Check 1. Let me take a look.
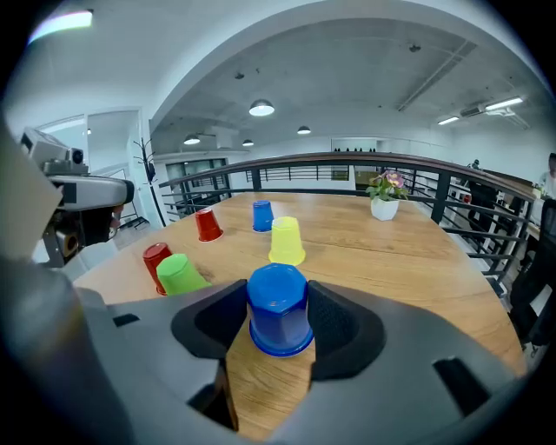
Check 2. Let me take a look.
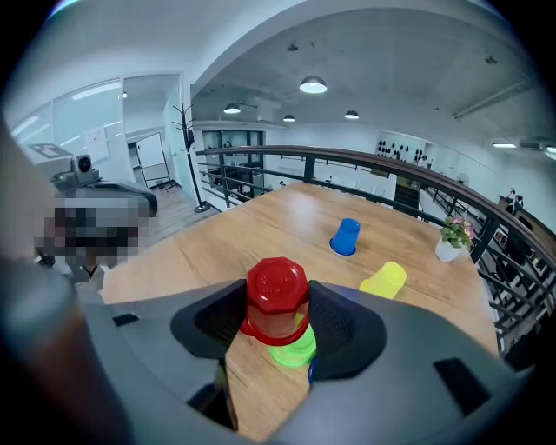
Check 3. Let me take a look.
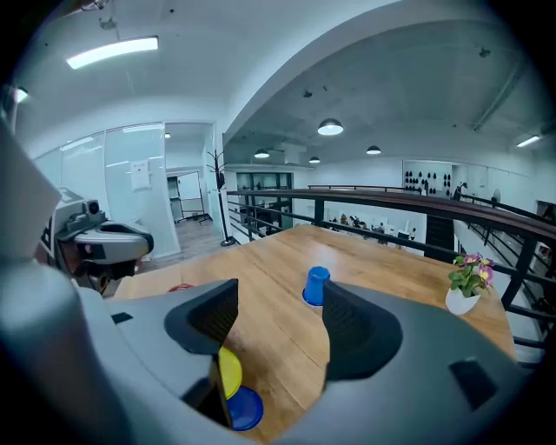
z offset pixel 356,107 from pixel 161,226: 90.1 cm
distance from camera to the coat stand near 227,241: 243.2 cm
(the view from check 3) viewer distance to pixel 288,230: 75.2 cm
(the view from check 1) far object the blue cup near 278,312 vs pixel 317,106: Pixel 317,106
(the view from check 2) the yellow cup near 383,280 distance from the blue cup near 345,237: 13.3 cm
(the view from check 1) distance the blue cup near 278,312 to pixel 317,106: 596.0 cm
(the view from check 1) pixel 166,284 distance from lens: 12.0 cm
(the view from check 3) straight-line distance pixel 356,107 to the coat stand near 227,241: 480.5 cm
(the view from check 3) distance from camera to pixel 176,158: 349.3 cm
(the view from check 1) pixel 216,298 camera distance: 6.3 cm
